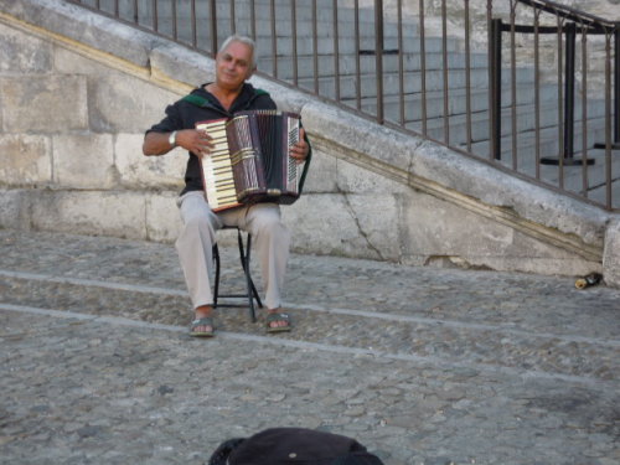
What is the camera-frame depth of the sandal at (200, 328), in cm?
680.0
